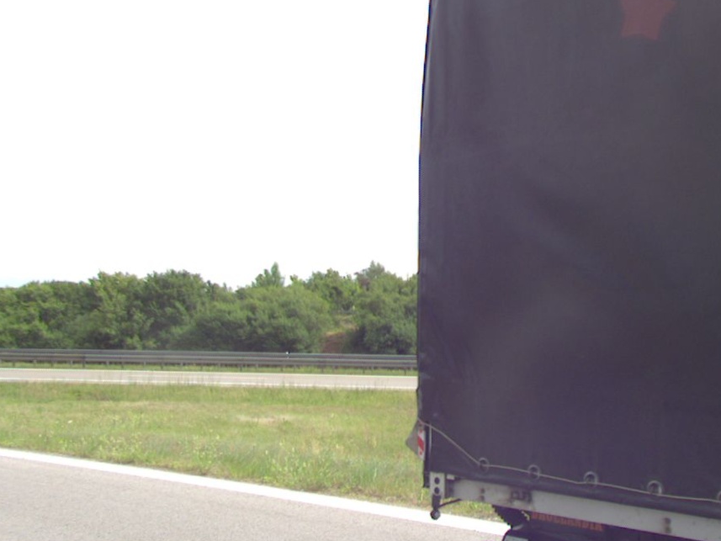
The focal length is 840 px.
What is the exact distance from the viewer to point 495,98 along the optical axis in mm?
3174

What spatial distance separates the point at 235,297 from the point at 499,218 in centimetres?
6575

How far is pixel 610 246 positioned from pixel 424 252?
808 millimetres

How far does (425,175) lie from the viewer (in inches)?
131

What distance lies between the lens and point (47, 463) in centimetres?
1051

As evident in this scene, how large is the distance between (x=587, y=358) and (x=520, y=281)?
366 mm

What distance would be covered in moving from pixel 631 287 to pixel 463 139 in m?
0.94

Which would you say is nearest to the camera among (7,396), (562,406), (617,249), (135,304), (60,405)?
(617,249)

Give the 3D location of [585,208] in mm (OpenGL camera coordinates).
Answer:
(774, 207, -2858)

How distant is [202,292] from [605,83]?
6642 centimetres

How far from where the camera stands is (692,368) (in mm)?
2569

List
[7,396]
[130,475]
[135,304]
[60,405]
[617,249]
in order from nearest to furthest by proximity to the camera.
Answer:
[617,249]
[130,475]
[60,405]
[7,396]
[135,304]

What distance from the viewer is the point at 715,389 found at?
2461mm

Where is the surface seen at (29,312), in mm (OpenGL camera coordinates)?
(-24700, -3186, -64622)

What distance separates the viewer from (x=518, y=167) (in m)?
3.09

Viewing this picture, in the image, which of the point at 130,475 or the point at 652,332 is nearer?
the point at 652,332

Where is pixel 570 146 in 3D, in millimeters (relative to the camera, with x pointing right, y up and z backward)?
(746, 422, -2960)

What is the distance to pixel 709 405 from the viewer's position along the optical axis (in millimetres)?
2521

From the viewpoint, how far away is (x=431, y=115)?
338cm

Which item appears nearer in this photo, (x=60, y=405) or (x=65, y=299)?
(x=60, y=405)

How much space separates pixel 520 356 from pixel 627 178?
0.73 m

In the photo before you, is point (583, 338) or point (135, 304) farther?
point (135, 304)

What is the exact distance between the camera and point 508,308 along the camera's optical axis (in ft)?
10.0
